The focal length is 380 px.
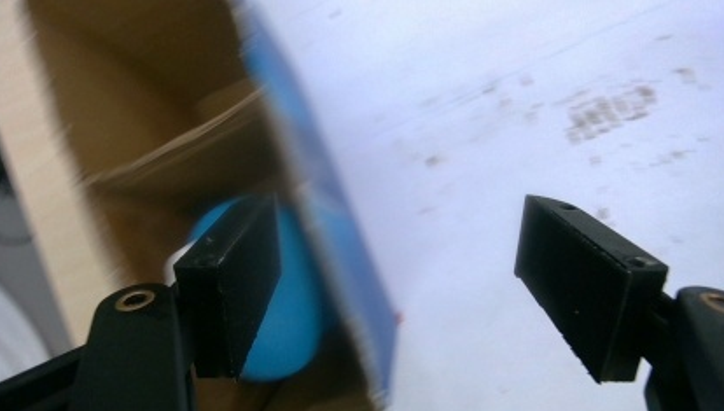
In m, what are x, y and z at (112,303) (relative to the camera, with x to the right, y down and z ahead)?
(-0.045, 0.018, 0.067)

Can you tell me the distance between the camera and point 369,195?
12.78 inches

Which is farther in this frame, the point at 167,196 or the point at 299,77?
the point at 299,77

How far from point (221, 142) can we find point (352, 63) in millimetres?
175

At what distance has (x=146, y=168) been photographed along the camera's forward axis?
185mm

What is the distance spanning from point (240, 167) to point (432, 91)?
17.5cm

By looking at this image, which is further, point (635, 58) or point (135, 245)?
point (635, 58)

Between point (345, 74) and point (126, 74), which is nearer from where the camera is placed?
point (126, 74)

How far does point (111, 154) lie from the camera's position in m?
0.205

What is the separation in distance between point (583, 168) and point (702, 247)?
0.359 ft

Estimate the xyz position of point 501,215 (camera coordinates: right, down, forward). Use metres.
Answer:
(0.115, 0.009, 0.314)

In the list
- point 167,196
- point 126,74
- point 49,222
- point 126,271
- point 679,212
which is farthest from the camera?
point 49,222

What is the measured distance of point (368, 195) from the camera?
1.065 ft

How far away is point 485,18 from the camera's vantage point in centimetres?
32.0

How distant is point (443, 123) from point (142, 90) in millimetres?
229

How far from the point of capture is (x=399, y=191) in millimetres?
322

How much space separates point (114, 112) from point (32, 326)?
119.8cm

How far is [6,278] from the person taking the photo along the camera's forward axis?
3.548 ft

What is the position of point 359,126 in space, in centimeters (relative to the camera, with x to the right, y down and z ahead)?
(-0.2, -6.8, 32.7)

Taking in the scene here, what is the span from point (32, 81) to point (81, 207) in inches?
5.38

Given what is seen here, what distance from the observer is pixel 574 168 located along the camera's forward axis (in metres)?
0.309

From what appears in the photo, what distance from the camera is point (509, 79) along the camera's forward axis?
0.316 m

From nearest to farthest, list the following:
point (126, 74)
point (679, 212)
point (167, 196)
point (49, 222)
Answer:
1. point (167, 196)
2. point (126, 74)
3. point (679, 212)
4. point (49, 222)
